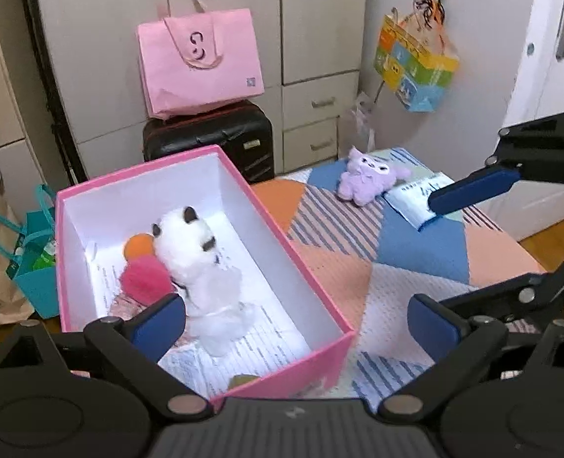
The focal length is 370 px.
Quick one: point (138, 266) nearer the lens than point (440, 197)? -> No.
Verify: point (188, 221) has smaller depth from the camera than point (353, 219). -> Yes.
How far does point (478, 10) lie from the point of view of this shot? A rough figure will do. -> About 0.73 meters.
